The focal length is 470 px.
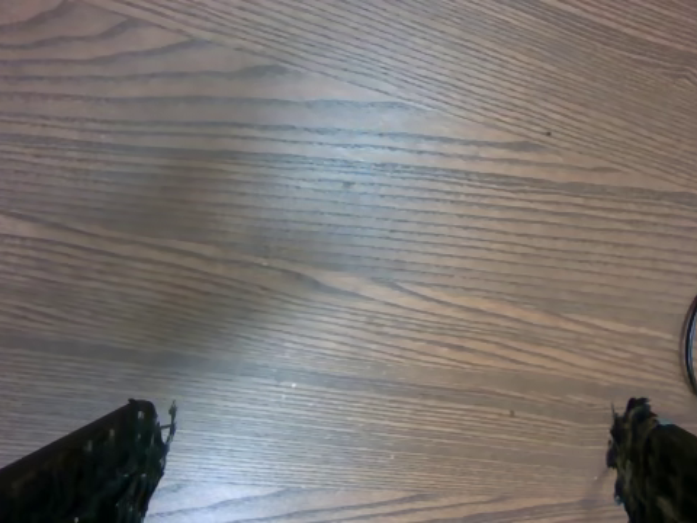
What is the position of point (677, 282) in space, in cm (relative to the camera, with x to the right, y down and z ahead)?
(28.1, 1.8, 37.5)

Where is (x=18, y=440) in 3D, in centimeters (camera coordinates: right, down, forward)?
(-20.3, 11.1, 31.0)

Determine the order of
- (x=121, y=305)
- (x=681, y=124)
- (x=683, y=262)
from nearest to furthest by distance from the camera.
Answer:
(x=121, y=305) → (x=681, y=124) → (x=683, y=262)

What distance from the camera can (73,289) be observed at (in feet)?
0.983

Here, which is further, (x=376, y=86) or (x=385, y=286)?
(x=385, y=286)

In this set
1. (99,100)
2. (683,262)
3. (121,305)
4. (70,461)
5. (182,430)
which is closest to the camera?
(70,461)

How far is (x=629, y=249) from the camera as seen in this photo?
0.361 meters

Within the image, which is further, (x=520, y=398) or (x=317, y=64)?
(x=520, y=398)

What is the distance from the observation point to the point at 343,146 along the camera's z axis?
0.310 m

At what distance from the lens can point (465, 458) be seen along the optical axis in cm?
36.9

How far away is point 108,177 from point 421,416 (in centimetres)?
26.6

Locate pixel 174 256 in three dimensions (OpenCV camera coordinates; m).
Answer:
(-0.107, -0.003, 0.305)

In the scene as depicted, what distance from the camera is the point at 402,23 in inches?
11.92

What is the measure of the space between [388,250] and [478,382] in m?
0.129

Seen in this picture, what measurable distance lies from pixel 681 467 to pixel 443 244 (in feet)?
0.874

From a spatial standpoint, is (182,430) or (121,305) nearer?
(121,305)

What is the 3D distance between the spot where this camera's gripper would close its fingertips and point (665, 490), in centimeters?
5.0

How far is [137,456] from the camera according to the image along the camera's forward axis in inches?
3.61

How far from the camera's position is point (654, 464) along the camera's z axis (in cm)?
7.9

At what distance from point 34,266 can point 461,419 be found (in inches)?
12.00

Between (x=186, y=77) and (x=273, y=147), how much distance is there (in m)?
0.063

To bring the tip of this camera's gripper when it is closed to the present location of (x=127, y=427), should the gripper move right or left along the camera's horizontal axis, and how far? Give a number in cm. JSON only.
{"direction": "left", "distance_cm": 4.8}

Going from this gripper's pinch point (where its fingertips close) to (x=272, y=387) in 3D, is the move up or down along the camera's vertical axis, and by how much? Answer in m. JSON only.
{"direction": "down", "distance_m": 0.053}

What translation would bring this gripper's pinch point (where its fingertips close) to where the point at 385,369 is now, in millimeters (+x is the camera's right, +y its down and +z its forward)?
(19, 45, 249)

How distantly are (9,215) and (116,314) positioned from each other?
0.079 meters

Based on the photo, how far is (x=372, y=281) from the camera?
1.082 ft

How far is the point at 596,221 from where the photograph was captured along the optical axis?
0.351 m
